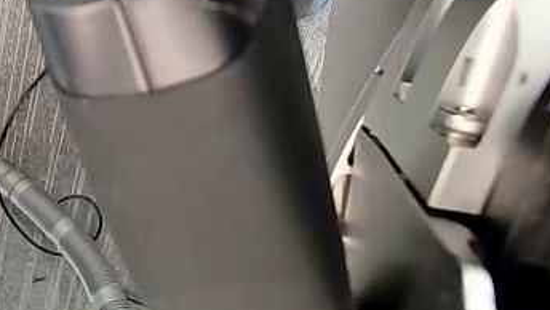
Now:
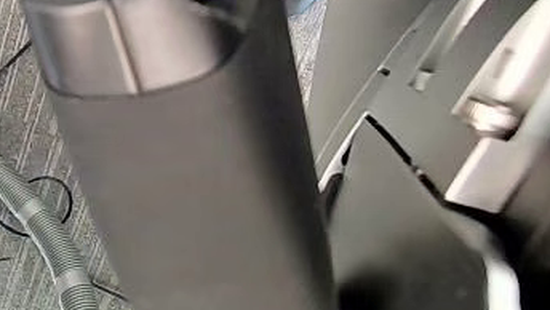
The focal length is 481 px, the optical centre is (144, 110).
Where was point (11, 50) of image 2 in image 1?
[32, 75]
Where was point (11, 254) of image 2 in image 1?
[47, 274]
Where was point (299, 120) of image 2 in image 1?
on the gripper
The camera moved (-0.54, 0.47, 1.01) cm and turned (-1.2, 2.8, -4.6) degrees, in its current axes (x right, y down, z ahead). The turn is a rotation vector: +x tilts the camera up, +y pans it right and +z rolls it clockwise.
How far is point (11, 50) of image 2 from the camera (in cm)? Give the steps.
In image 1: (32, 75)
Lens distortion: small
Without the rotation = (32, 75) rotated by (1.2, -2.8, 4.6) degrees = (10, 54)
Disparity in y = 54 - 50 = 4 px, too small to triangulate
Depth ≈ 65.3 cm
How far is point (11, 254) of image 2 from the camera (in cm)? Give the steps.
In image 1: (47, 274)
Lens distortion: small
Without the rotation = (47, 274) rotated by (1.2, -2.8, 4.6) degrees = (10, 255)
Disparity in x = 10 - 11 = -1 px, too small to triangulate
Depth ≈ 74.2 cm
